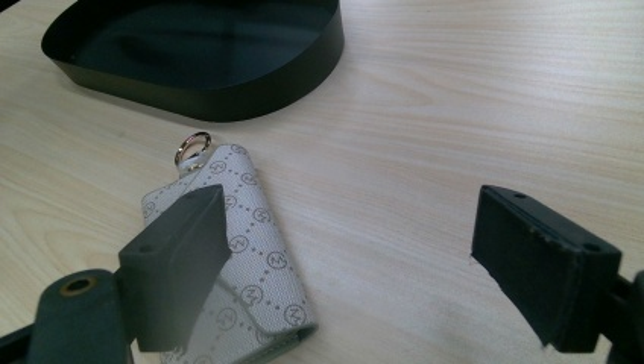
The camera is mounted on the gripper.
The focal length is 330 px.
[request] Out of the pouch located at <251, 266> and the tray wall located at <251, 94>, which is closer in?
[reply] the pouch
[request] Can you estimate how far the spot at <321, 181> is from the pouch located at <251, 266>?
[reply] about 6.7 cm
[request] Based on this photo, what's the distance between the spot at <501, 223> and the tray wall located at <251, 94>?
[reply] about 16.6 cm
